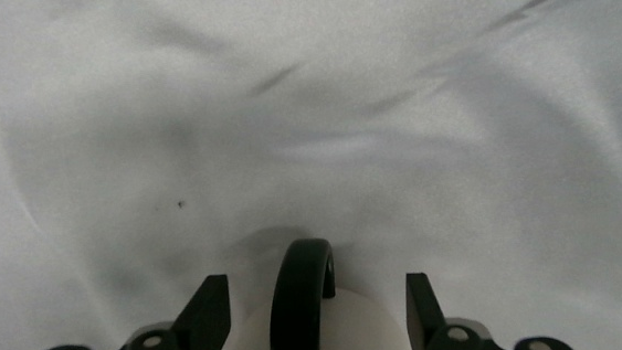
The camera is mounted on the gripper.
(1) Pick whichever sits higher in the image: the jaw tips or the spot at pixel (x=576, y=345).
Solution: the jaw tips
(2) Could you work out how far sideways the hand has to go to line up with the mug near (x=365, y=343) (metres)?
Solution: right by 0.018 metres
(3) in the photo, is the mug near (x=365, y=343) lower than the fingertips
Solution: yes
